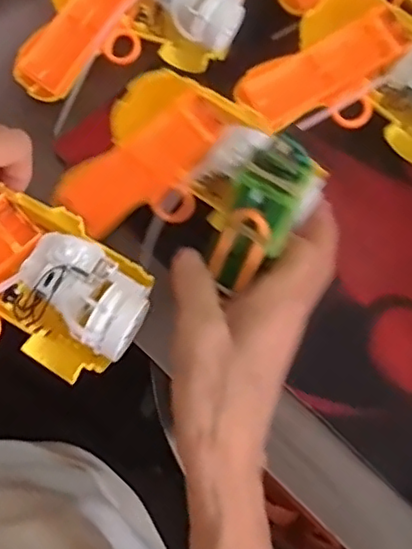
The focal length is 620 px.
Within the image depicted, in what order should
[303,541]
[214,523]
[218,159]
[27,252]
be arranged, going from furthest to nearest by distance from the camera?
[303,541], [218,159], [27,252], [214,523]

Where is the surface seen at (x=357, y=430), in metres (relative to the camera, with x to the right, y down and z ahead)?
(0.088, 0.090, 0.383)

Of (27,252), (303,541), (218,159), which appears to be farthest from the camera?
(303,541)

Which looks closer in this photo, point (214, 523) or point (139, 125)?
point (214, 523)

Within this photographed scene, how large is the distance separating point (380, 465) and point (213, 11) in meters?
0.293

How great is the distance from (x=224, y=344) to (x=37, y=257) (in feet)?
0.348

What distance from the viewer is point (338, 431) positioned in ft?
1.263

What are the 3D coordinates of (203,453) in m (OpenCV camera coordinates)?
(-0.002, 0.079, 0.287)

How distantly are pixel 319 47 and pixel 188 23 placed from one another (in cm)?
8.8

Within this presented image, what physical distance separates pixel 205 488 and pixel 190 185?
0.557 ft

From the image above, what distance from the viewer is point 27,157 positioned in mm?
316

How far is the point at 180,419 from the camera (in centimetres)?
29.1

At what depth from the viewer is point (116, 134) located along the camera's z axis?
1.240ft

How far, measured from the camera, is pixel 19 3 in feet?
1.533

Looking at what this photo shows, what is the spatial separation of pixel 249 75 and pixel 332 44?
5.8 cm

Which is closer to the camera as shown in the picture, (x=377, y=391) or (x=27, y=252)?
(x=27, y=252)

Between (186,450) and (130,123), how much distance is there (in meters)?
0.199

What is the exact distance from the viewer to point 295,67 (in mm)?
400

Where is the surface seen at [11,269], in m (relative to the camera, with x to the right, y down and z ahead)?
(-0.101, -0.003, 0.314)

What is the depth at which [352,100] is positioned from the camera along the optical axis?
393 mm

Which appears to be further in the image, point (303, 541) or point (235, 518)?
point (303, 541)

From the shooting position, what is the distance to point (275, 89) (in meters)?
0.399

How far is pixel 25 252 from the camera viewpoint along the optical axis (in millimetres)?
316
